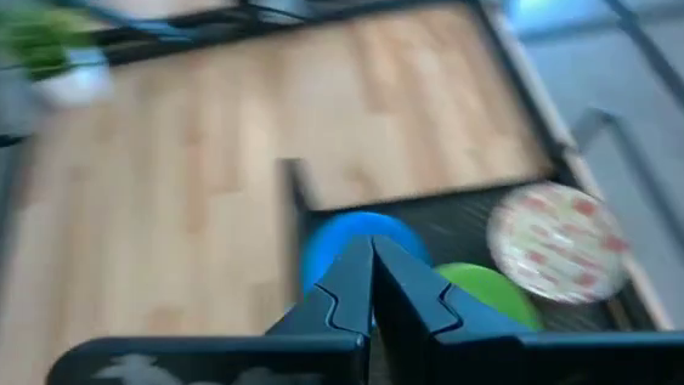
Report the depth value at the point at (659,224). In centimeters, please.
130.9
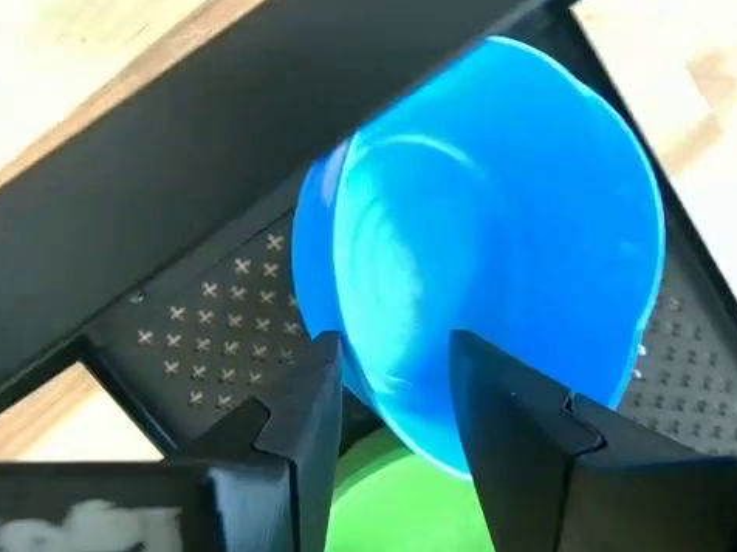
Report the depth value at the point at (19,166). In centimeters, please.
18.2
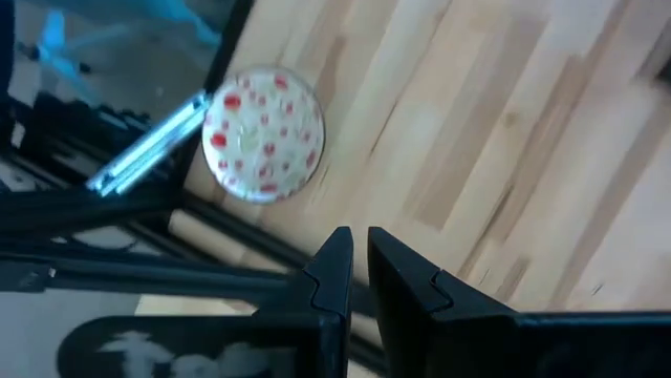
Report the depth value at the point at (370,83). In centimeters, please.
33.8
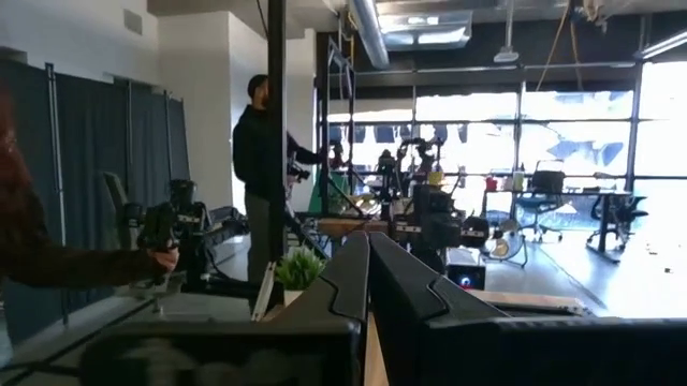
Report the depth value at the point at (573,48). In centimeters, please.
431.7
